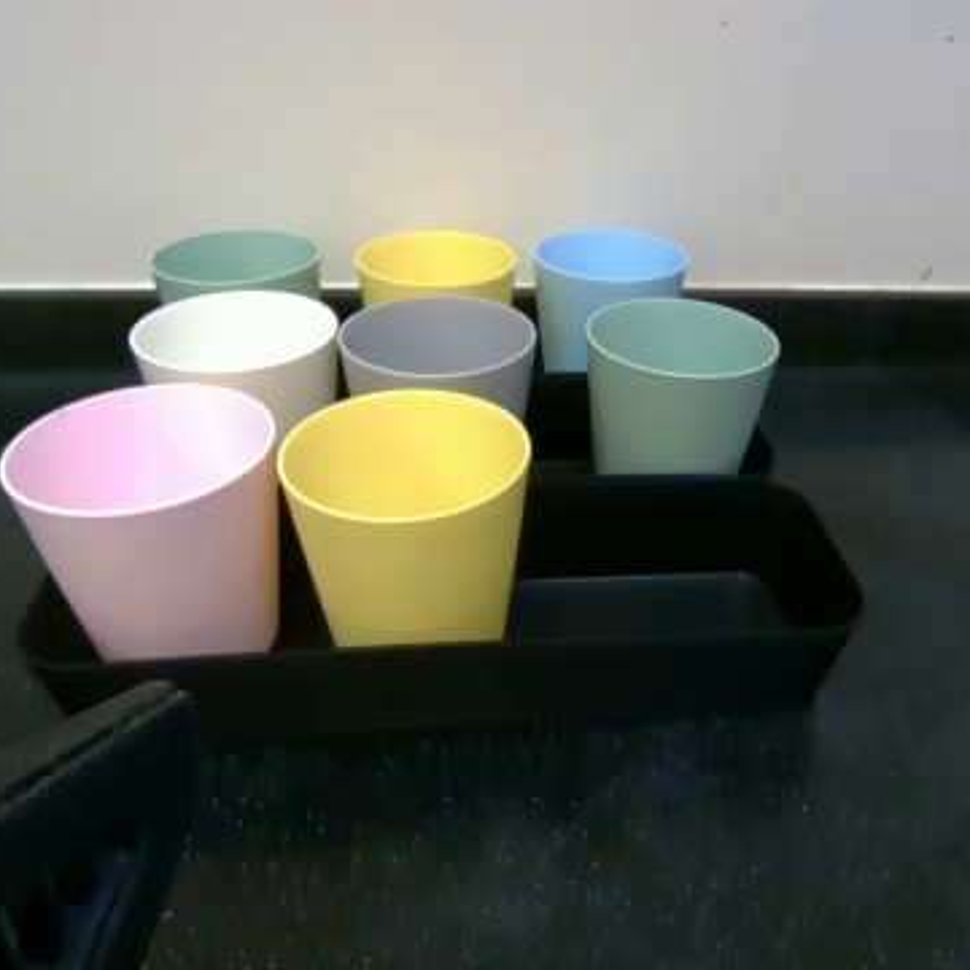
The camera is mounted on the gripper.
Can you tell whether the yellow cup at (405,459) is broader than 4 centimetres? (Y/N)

Y

